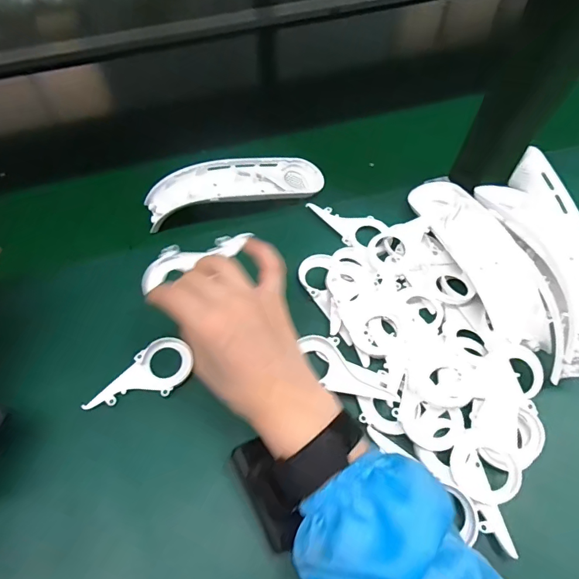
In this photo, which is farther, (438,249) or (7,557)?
(438,249)

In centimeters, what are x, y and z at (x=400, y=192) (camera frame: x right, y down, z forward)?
(12.4, -11.0, 48.4)

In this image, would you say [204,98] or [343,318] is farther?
[204,98]

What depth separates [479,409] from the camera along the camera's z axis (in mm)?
342

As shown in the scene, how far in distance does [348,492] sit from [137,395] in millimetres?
194

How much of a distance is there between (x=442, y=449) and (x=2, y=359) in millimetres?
370

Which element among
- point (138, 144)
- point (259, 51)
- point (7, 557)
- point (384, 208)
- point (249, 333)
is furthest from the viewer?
point (259, 51)

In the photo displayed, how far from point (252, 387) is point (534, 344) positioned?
0.247 metres

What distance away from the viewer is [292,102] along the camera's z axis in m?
1.231

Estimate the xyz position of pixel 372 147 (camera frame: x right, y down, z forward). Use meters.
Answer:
(0.109, -0.188, 0.560)

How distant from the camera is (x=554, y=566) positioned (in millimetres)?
319

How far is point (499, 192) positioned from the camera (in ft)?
1.438

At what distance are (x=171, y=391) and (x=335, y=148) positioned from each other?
1.218 feet

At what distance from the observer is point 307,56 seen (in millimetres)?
1169

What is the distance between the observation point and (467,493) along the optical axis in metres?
0.316

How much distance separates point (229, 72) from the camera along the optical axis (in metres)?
1.136

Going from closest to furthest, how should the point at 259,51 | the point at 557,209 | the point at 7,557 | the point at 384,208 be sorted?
1. the point at 7,557
2. the point at 557,209
3. the point at 384,208
4. the point at 259,51

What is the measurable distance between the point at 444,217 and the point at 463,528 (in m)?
0.263

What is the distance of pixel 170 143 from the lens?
1.107 m

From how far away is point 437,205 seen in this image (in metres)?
0.437

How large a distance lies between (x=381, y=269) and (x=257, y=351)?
6.90 inches

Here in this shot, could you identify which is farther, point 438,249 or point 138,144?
point 138,144

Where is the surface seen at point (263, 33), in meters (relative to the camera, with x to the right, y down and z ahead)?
(-0.073, -0.704, 1.132)
